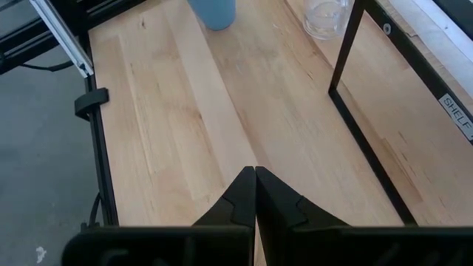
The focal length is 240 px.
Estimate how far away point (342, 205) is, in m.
0.252
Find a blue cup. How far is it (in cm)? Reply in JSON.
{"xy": [214, 11], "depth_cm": 33.1}
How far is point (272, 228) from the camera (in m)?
0.077
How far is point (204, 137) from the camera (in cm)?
31.6
